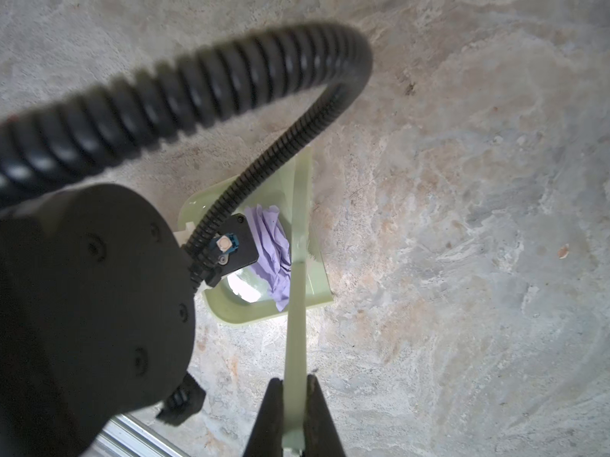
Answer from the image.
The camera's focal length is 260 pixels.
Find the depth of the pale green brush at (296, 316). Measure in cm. 9.6 centimeters
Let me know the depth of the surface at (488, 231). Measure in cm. 22.9 centimeters
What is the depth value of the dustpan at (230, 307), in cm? 24.6 centimeters
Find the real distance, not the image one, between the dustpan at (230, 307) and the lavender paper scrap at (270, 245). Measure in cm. 7.4 centimeters
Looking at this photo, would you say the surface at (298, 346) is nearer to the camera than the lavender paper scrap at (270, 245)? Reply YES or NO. YES
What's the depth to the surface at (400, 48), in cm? 21.4 centimeters
